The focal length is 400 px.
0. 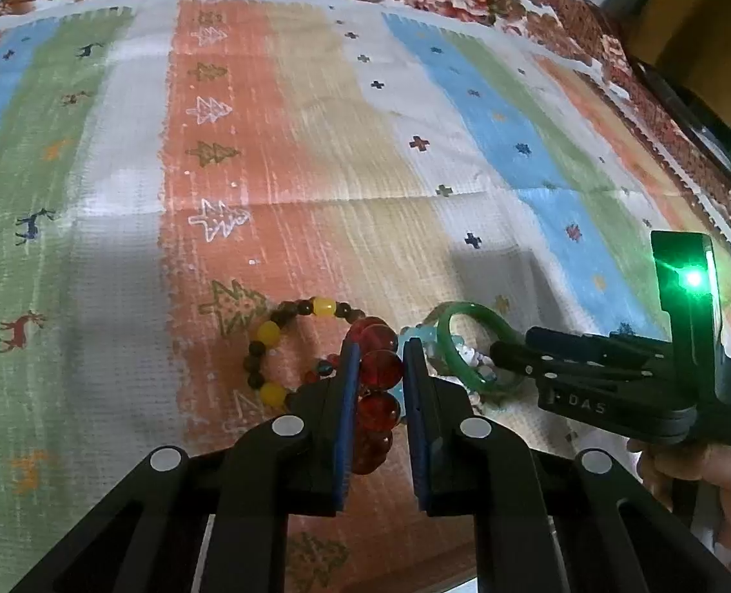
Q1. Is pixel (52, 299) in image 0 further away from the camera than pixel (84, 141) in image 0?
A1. no

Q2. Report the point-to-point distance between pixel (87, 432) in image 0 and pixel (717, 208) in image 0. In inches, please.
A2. 41.3

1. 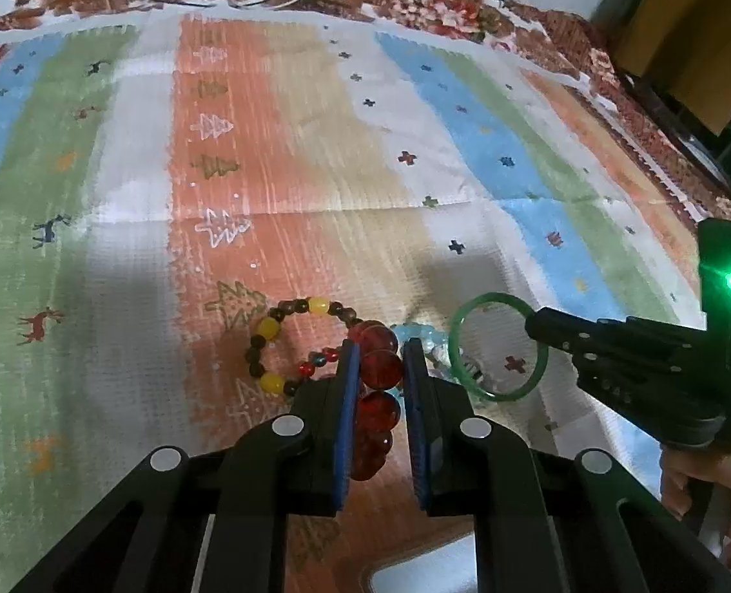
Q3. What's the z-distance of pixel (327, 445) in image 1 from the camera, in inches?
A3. 2.9

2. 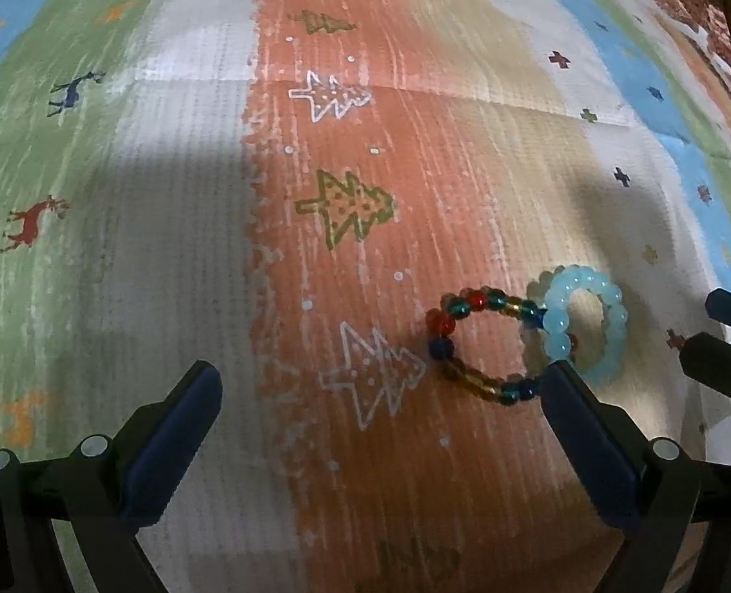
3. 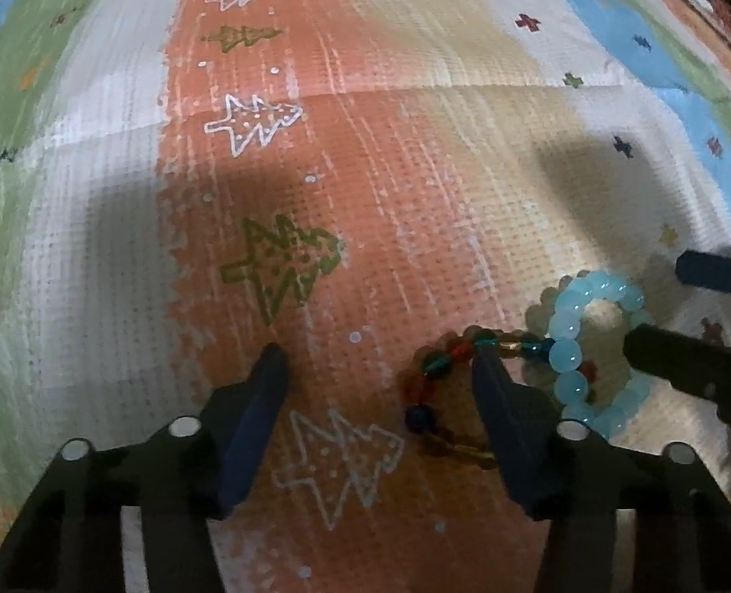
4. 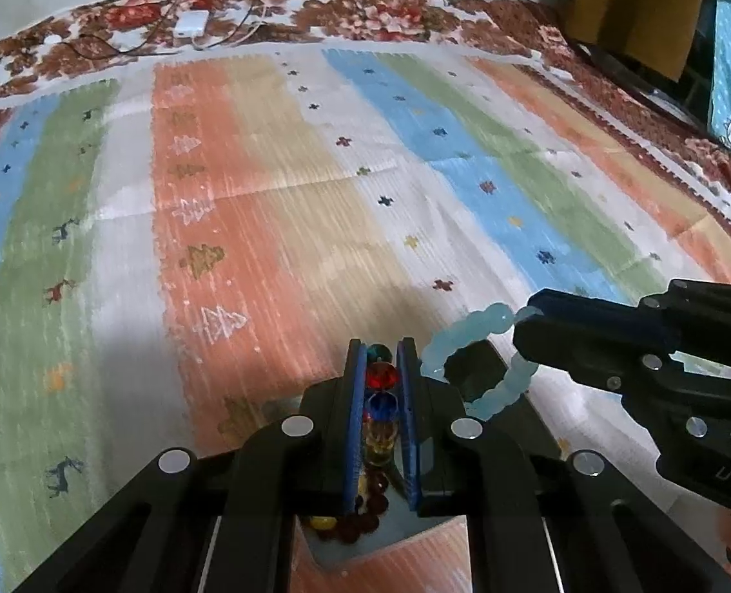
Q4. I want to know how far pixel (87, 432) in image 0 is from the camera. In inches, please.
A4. 6.5

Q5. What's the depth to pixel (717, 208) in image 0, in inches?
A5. 23.6

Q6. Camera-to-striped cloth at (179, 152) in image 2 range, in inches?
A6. 6.0

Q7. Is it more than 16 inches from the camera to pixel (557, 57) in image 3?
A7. no

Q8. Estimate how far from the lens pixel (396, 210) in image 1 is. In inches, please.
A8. 13.7

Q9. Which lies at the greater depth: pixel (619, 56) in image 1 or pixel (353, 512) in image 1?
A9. pixel (619, 56) in image 1

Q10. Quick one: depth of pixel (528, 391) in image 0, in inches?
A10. 10.2

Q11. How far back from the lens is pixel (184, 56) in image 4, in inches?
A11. 22.7

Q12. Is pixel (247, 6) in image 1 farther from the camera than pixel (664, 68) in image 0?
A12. no

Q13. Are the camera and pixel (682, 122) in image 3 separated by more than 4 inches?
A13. yes

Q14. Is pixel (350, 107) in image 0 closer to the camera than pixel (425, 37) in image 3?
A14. no

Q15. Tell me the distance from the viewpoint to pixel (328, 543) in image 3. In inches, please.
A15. 4.0

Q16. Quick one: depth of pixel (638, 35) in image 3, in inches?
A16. 9.8

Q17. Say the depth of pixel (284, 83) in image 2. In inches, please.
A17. 7.1

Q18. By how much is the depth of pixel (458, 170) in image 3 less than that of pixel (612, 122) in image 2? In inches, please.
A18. 3.3

